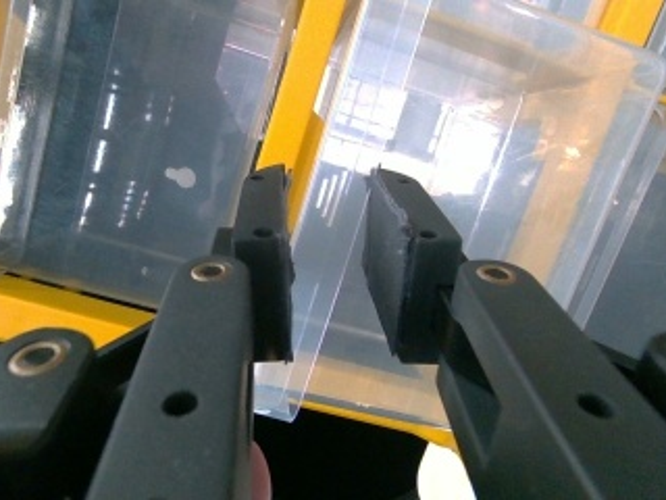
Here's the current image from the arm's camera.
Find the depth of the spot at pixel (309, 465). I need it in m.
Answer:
Approximately 1.076 m.
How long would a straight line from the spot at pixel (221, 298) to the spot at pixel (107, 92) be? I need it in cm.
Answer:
The distance is about 10.0 cm.
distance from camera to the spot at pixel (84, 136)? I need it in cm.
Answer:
13.7 cm, roughly.
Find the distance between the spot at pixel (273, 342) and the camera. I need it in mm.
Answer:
92 mm from the camera.
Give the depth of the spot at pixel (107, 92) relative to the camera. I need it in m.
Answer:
Looks like 0.136 m.
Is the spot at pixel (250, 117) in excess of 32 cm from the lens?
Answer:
no
